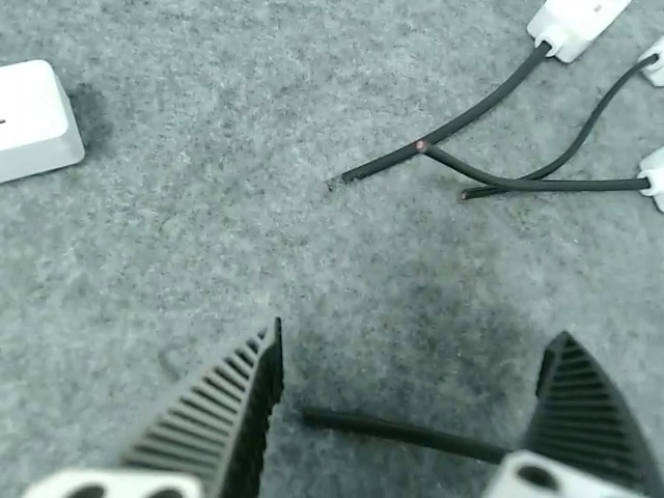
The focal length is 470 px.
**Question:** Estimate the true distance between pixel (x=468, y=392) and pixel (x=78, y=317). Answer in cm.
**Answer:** 11.1 centimetres

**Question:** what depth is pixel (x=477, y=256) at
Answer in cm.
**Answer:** 15.3 centimetres

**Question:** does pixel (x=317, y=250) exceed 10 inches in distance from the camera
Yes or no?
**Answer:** no

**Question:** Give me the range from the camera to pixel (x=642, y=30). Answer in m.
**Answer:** 0.201 metres

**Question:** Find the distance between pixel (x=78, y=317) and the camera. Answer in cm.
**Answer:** 12.4 centimetres

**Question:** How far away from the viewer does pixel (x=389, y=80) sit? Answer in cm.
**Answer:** 16.6 centimetres

